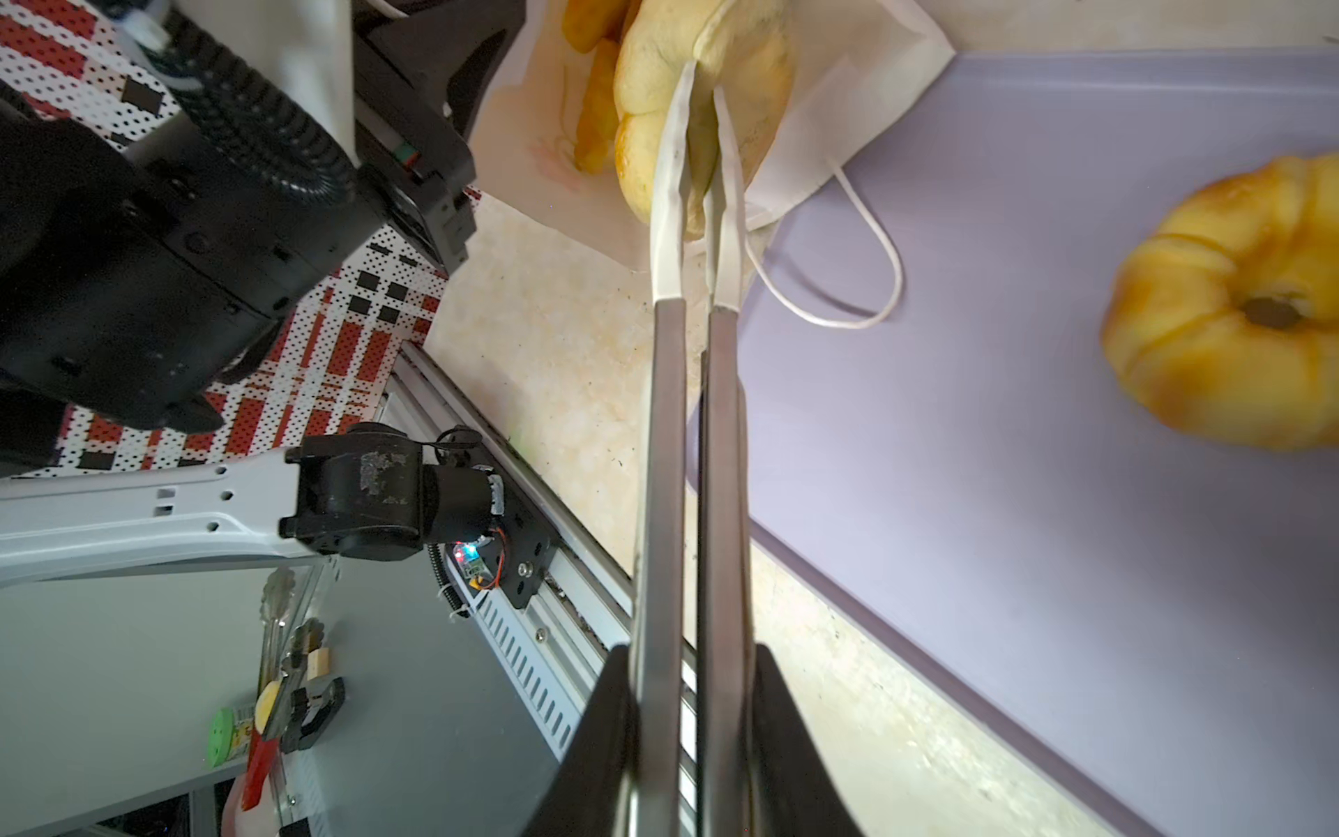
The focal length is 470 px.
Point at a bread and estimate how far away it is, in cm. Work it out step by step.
Location: (1220, 329)
Opposite edges: (1220, 182), (1220, 440)
Size in the image = 440 − 182 = 258 px
Actual size ≈ 8.2 cm
Distance from the camera = focal length × actual size / size in the image = 470 × 8.2 / 258 = 14.9 cm
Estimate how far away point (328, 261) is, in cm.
17.3
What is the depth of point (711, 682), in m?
0.07
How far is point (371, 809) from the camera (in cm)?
47.8
